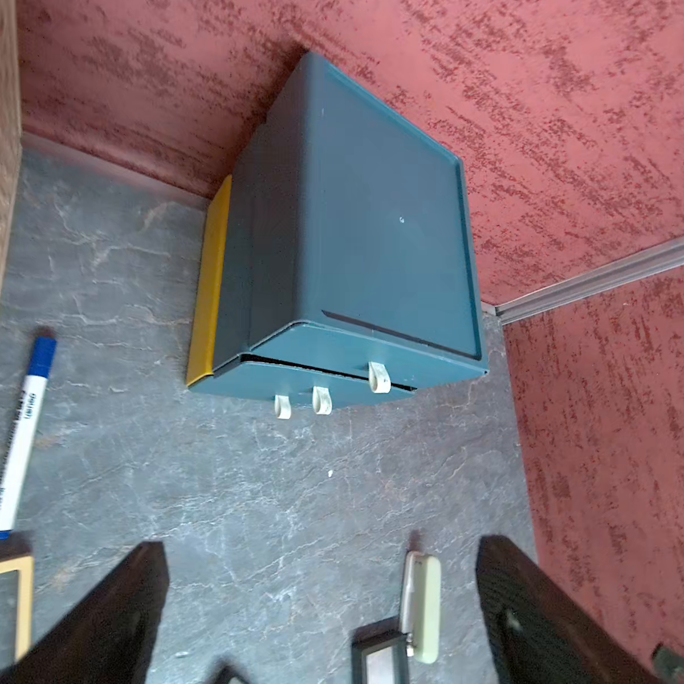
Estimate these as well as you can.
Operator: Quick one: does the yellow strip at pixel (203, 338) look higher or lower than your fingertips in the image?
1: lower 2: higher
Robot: 2
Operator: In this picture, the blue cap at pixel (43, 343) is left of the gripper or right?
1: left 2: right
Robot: 1
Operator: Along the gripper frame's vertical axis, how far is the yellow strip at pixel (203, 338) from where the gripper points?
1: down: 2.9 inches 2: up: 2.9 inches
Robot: 1
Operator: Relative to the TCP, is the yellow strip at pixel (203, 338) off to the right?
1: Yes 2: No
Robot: 2
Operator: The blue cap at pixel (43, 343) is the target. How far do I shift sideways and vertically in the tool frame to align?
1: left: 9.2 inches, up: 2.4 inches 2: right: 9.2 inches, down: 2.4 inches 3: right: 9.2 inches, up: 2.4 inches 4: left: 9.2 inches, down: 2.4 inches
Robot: 4
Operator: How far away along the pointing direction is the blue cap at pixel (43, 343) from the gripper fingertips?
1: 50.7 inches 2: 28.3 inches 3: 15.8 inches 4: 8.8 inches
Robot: 4
